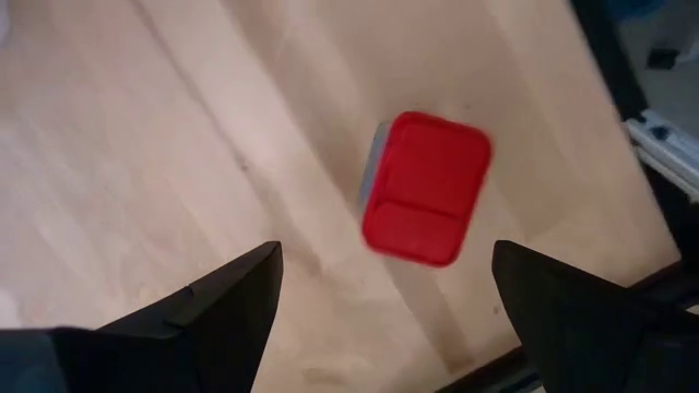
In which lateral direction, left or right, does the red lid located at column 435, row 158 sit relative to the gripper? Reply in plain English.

Measured against the claw, the red lid located at column 435, row 158 lies right.

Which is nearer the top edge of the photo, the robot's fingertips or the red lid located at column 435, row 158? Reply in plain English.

The red lid located at column 435, row 158 is nearer the top of the photo than the robot's fingertips.

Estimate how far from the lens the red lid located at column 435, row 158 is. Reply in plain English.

Measured from the camera, the red lid located at column 435, row 158 is 15.0 centimeters away.

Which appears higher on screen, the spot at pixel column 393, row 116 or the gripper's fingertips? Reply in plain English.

In the shot, the spot at pixel column 393, row 116 appears higher than the gripper's fingertips.

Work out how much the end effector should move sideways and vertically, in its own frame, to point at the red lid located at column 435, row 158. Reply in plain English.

To line the gripper up with the red lid located at column 435, row 158 in its own frame, it should move 2.5 centimeters right and 2.0 centimeters up.

